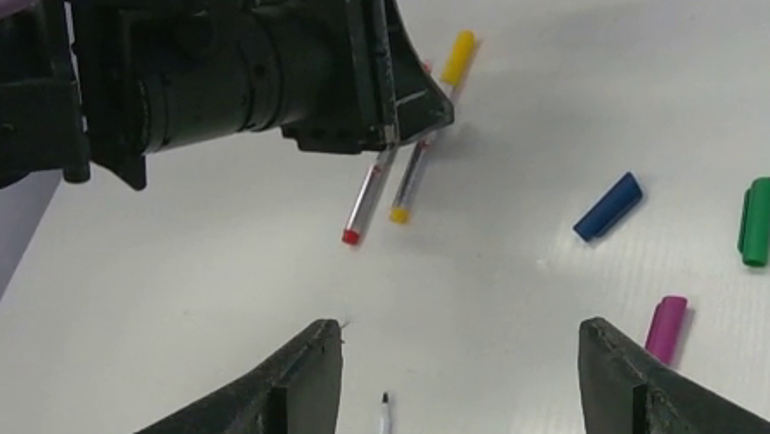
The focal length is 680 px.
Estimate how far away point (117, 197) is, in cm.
63.3
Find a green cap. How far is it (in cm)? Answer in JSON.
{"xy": [758, 219], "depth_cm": 30.8}
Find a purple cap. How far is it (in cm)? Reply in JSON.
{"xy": [665, 328], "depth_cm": 31.0}
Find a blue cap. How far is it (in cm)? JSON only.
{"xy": [607, 207], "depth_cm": 35.1}
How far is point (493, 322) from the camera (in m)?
0.368
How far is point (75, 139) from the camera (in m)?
0.245
